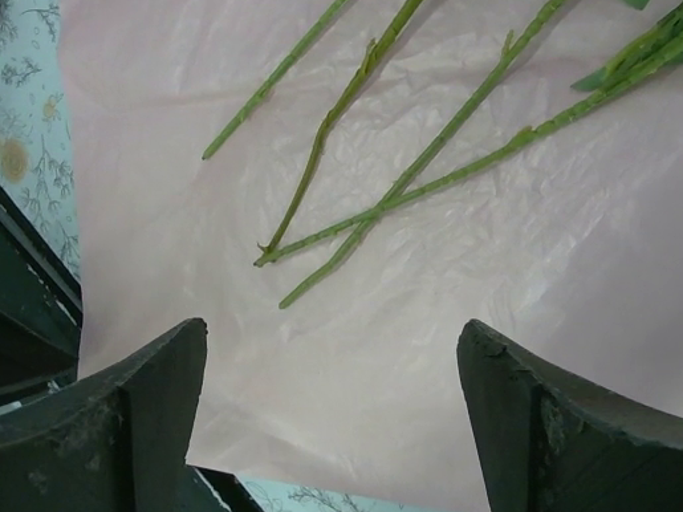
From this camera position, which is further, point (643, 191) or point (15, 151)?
point (15, 151)

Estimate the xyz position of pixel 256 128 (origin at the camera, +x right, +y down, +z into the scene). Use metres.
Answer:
(-0.058, -0.087, 0.357)

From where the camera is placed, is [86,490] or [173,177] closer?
[86,490]

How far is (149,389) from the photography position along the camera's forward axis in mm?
103

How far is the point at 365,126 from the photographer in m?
0.323

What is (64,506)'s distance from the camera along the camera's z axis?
0.070 meters

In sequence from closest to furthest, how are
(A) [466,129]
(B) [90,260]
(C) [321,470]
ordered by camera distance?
(A) [466,129]
(C) [321,470]
(B) [90,260]

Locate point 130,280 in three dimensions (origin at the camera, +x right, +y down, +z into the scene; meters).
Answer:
(-0.171, 0.020, 0.419)

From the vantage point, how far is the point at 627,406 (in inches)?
3.35

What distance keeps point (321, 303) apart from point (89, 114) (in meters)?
0.257

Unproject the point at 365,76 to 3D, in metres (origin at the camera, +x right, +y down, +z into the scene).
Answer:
(0.014, -0.108, 0.317)

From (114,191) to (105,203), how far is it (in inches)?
0.57

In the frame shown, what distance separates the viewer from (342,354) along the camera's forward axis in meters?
0.341

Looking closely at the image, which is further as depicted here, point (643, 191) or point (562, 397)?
point (643, 191)

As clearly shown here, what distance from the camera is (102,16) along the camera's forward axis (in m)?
0.414

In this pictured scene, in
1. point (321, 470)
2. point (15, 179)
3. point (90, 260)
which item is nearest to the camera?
point (321, 470)

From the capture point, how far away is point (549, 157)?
0.921 ft

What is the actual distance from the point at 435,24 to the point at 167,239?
0.798 feet

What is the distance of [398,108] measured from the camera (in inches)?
12.35

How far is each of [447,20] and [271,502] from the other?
1.122ft

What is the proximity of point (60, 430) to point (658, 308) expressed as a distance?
0.910 ft

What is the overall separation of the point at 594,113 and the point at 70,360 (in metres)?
0.397

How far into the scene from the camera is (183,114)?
0.384 meters
